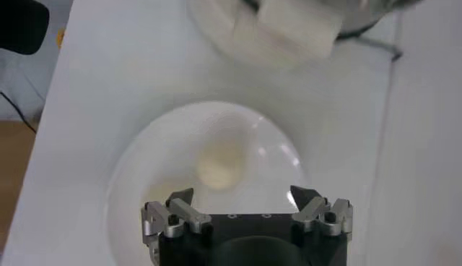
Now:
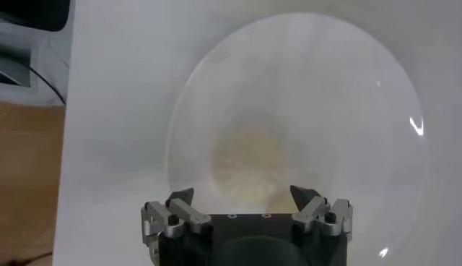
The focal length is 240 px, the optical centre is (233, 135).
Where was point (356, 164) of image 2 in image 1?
[257, 209]
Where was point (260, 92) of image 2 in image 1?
[187, 152]
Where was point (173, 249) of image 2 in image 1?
on the gripper
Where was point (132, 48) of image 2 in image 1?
[91, 112]
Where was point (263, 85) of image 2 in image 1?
[189, 147]
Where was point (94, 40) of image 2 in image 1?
[62, 103]
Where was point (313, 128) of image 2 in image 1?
[226, 181]
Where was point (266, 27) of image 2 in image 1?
[193, 108]
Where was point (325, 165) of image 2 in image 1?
[233, 209]
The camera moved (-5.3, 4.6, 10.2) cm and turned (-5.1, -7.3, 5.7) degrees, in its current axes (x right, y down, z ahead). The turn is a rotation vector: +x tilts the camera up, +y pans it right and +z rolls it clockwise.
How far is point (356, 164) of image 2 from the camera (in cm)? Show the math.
Same point in image 1: (257, 209)
Lens distortion: small
Without the rotation = (257, 209) rotated by (5.1, 7.3, -5.7) degrees = (294, 183)
Parallax in x = 294 - 356 = -62 px
Pixels from centre = 294 - 233 = 61 px
Depth = (focal length · move right - pixels from centre · move ahead) / parallax = (240 · (-5.3) - 61 · 10.2) / (-62) = (-1272 - 622.2) / (-62) = -1894.2 / (-62) = 30.6 cm
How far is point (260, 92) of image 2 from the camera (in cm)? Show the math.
Same point in image 1: (187, 152)
Lens distortion: small
Without the rotation = (187, 152) rotated by (5.1, 7.3, -5.7) degrees = (219, 133)
Parallax in x = 219 - 260 = -41 px
Pixels from centre = 219 - 233 = -14 px
Depth = (focal length · move right - pixels from centre · move ahead) / parallax = (240 · (-5.3) - (-14) · 10.2) / (-41) = (-1272 - (-142.8)) / (-41) = -1129.2 / (-41) = 27.5 cm
